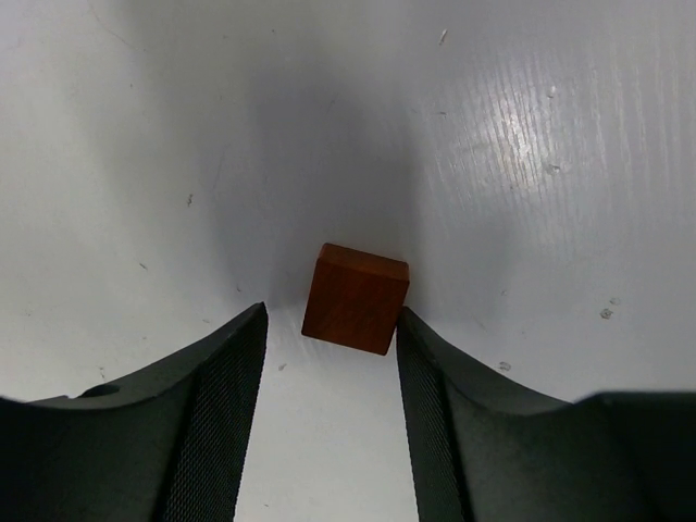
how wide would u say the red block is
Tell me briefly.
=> Around 2.9cm, I'd say.
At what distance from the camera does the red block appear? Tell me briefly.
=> 13.6cm.
